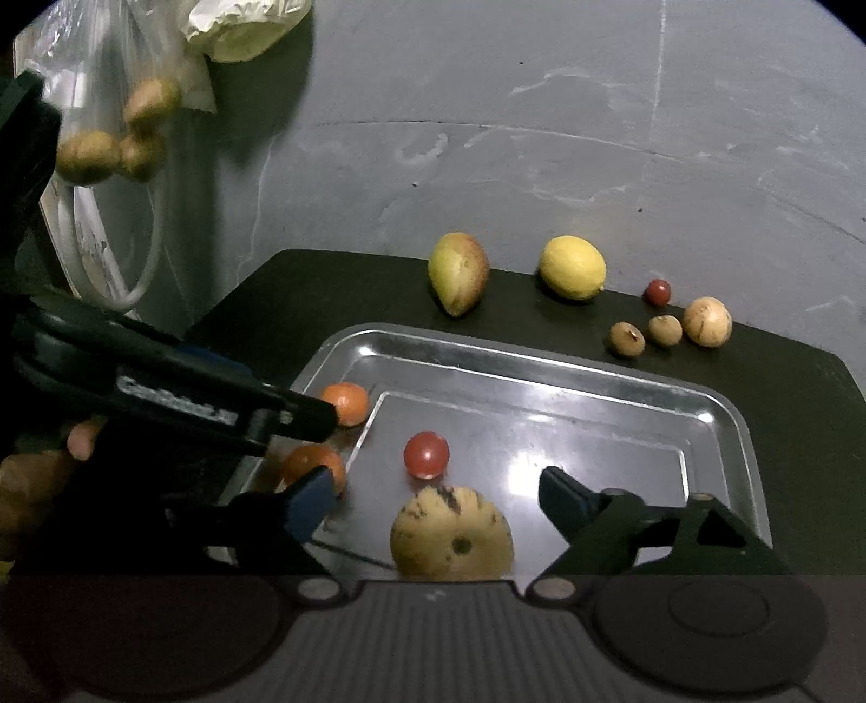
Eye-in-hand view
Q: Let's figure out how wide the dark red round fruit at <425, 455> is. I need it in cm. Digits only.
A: 2.4
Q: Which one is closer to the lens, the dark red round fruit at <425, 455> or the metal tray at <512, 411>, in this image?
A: dark red round fruit
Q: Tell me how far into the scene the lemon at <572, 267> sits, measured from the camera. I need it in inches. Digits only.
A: 12.2
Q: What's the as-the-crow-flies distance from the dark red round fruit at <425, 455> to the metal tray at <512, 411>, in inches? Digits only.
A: 2.9
